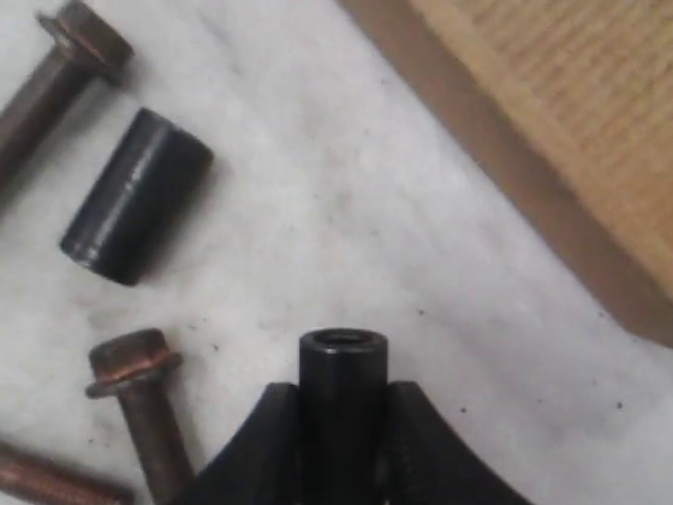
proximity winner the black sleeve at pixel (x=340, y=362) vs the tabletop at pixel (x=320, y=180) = black sleeve
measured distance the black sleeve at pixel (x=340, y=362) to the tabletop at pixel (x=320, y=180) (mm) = 48
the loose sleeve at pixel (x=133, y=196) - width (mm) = 16
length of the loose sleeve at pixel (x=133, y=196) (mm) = 33
